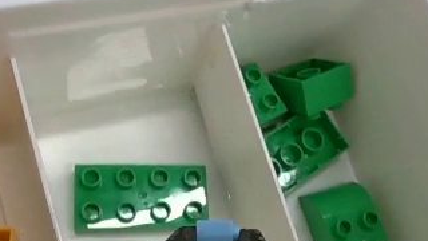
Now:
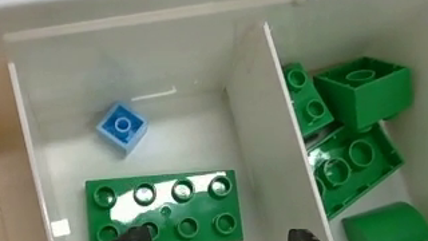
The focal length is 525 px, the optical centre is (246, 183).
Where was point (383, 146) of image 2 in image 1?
[331, 133]
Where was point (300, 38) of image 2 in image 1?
[254, 38]
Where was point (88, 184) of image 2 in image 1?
[77, 167]
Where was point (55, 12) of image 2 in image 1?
[50, 13]
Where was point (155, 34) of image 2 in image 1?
[132, 33]
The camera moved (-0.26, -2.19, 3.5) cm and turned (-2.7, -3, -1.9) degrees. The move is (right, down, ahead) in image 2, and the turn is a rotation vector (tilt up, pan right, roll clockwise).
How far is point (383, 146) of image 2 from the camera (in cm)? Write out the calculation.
Same point in image 1: (331, 133)
Lens distortion: small
Corrected for the turn = (331, 133) rotated by (2.7, 3, 1.9) degrees = (362, 111)
Shift in y = 111 − 146 = -35 px
Pixels from centre = 111 − 183 = -72 px
Depth = (focal length × move down − pixels from centre × move ahead) / shift = (525 × (-2.19) − (-72) × 3.5) / (-35) = (-1149.75 − (-252)) / (-35) = -897.75 / (-35) = 25.6 cm
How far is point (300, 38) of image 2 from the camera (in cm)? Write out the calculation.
Same point in image 1: (254, 38)
Lens distortion: small
Corrected for the turn = (254, 38) rotated by (2.7, 3, 1.9) degrees = (287, 11)
Shift in y = 11 − 38 = -27 px
Pixels from centre = 11 − 183 = -172 px
Depth = (focal length × move down − pixels from centre × move ahead) / shift = (525 × (-2.19) − (-172) × 3.5) / (-27) = (-1149.75 − (-602)) / (-27) = -547.75 / (-27) = 20.3 cm
